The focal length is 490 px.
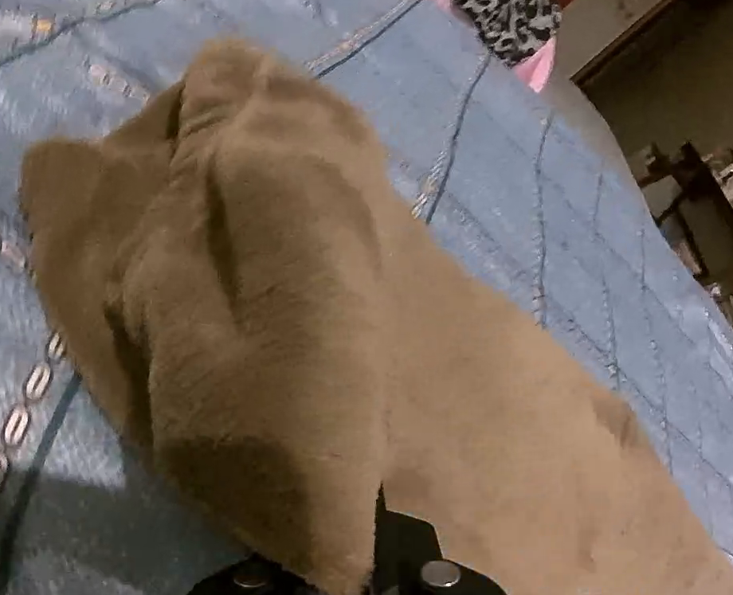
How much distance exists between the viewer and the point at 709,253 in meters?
2.783

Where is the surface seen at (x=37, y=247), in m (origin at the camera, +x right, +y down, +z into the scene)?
(-0.112, -0.021, 0.141)

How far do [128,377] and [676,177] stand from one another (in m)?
4.100

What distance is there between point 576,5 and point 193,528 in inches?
167.13

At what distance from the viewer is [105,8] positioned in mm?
242

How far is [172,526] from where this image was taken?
0.132m

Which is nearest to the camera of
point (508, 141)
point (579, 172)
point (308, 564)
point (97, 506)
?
point (308, 564)

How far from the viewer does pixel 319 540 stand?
7.6cm

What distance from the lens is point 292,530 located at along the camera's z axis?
77 mm

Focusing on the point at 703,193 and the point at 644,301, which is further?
the point at 703,193

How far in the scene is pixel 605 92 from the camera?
4.237 meters

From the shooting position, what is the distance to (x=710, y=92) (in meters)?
3.161

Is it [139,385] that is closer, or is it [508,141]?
[139,385]

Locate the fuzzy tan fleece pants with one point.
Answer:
(268,314)

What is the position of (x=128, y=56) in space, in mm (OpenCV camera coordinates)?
(-133, -144, 235)

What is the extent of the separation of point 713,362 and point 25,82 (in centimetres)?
104.2

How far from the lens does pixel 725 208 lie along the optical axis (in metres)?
2.670

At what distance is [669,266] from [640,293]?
218mm
